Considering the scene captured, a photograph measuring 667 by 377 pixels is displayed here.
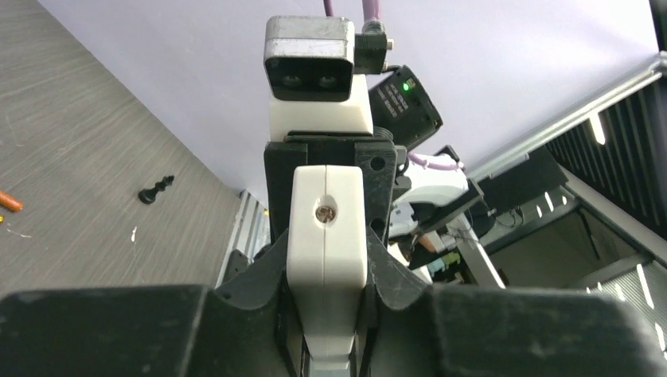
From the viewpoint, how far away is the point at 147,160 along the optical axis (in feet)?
1.952

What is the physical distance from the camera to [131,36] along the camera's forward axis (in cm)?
63.1

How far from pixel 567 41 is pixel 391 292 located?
0.853 meters

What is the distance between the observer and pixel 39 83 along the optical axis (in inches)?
19.14

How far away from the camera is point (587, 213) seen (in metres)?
4.342

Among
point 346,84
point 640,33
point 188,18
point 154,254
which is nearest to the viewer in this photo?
point 346,84

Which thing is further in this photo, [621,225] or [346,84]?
[621,225]

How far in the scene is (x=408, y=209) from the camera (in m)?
0.545

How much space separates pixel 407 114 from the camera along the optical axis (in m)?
0.253

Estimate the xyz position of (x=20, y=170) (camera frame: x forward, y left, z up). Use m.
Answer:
(0.396, 0.364, 0.021)

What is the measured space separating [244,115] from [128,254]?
0.374m

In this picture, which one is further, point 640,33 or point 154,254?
point 640,33

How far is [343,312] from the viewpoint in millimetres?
98

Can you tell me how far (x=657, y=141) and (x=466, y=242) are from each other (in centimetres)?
305.3

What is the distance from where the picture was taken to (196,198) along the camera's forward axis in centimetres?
65.5

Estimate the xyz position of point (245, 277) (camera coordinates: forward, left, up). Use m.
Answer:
(0.088, 0.022, -0.023)

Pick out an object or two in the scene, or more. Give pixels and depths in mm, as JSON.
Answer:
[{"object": "slim orange battery", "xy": [6, 200], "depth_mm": 358}, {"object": "screw", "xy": [325, 213], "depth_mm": 93}]

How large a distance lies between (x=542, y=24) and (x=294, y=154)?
747 mm
